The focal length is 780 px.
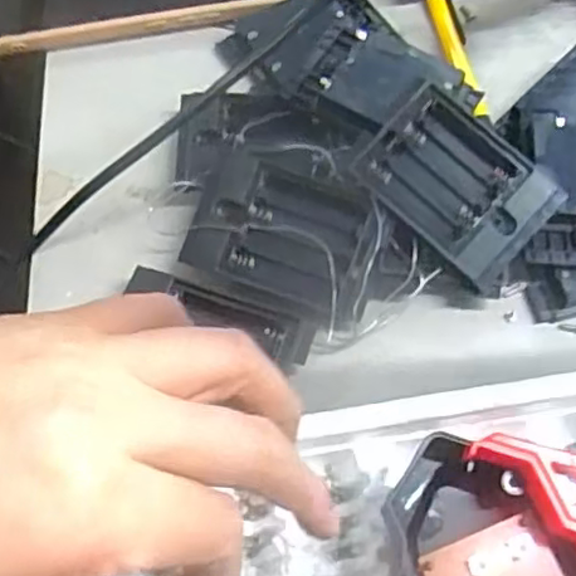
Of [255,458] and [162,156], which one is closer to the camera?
[255,458]

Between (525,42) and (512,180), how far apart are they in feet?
0.367

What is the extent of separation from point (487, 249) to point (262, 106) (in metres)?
0.129

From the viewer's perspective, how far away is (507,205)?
1.074 feet

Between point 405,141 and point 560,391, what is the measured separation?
12.8 cm

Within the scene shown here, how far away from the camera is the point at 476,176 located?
0.338 metres

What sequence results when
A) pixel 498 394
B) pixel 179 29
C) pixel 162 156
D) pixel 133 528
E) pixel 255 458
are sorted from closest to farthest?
pixel 133 528
pixel 255 458
pixel 498 394
pixel 162 156
pixel 179 29

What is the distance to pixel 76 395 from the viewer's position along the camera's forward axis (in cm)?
17.6

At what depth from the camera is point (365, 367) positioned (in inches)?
13.17

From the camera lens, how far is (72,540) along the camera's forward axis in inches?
6.13

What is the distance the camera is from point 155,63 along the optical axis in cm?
41.7

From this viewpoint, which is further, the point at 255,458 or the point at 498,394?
the point at 498,394

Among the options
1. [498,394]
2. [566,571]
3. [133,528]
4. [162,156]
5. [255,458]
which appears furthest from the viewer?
[162,156]

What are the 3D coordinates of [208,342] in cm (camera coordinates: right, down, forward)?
(-2.0, 1.4, 20.0)

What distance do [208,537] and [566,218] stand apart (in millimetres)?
225

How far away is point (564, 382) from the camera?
281 mm

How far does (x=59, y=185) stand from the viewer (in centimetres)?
37.9

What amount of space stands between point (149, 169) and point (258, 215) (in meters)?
0.060

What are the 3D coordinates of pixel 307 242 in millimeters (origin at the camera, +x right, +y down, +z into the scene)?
(9, -20, 341)

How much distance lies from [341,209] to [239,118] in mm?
72

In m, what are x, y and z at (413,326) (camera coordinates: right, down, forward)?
(0.055, 0.017, 0.337)

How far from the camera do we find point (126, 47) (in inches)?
16.23

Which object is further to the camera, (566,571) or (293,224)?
(293,224)
